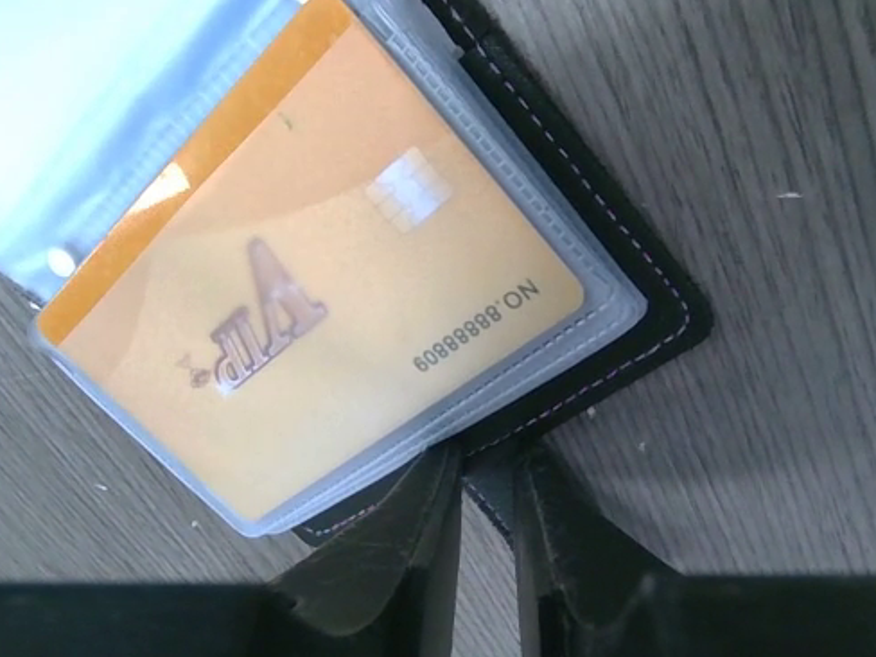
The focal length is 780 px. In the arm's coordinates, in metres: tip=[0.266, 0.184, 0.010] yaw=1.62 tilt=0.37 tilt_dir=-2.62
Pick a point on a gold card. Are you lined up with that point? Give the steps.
Gold card: at (325, 271)
Going straight down, the gripper lands at: (482, 455)
Offset right in the picture ≈ -0.020 m
Offset up in the picture ≈ 0.044 m
Picture right, in the arm's axes = (cos(yaw), sin(yaw)) = (cos(1.62), sin(1.62)) = (-0.049, 0.999)
Picture up, in the arm's axes = (-sin(yaw), cos(yaw)) = (-0.999, -0.049)
Move = offset right × picture right + offset up × picture up = -0.020 × (-0.049, 0.999) + 0.044 × (-0.999, -0.049) = (-0.043, -0.022) m
New position = tip + move = (0.266, 0.184) + (-0.043, -0.022) = (0.223, 0.162) m
Length of the move = √((-0.043)² + (-0.022)²) = 0.048 m
Lined up (within 0.02 m)? 0.048 ≥ 0.02, so no
